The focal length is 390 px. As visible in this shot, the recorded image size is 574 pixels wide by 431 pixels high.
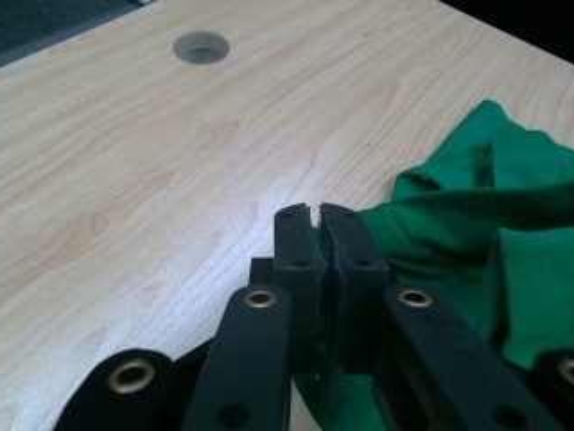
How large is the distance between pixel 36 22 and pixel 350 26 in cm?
139.8

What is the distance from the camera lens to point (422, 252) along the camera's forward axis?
0.213 meters

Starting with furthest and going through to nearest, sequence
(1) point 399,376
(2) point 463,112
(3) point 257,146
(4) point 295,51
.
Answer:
(4) point 295,51 > (2) point 463,112 > (3) point 257,146 > (1) point 399,376

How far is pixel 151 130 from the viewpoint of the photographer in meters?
0.281

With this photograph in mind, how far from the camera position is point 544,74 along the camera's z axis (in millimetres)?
372

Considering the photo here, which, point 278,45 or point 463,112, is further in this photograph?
point 278,45

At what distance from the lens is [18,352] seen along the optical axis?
0.623ft

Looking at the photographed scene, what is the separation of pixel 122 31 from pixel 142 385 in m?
0.365

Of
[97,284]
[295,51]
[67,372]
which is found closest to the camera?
[67,372]

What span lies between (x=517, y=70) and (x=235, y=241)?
0.321m

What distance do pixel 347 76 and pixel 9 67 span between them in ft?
0.906

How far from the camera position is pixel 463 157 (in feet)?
0.970

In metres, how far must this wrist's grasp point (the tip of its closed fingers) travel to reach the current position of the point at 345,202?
0.156

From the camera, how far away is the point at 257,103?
0.308 meters

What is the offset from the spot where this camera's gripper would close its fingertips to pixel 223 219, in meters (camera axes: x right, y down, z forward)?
(-0.047, -0.004, 0.133)

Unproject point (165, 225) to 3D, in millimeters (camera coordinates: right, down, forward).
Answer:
(-75, 6, 239)

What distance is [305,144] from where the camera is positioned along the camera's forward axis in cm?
28.9

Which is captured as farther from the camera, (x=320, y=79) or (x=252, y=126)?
(x=320, y=79)

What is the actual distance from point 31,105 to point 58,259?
0.450 feet

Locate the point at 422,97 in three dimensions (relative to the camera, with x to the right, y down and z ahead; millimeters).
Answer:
(115, -100, 333)

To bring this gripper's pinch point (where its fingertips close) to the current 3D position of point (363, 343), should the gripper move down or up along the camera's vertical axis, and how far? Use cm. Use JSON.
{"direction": "down", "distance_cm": 2.0}

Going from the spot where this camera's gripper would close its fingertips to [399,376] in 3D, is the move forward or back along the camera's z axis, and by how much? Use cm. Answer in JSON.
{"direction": "back", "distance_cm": 4.4}

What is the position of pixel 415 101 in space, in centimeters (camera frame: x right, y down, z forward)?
(10.8, -9.6, 33.0)

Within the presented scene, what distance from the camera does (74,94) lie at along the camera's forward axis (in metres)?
0.292

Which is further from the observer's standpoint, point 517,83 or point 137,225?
point 517,83

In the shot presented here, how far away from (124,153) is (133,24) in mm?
158

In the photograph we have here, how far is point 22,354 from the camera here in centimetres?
19.0
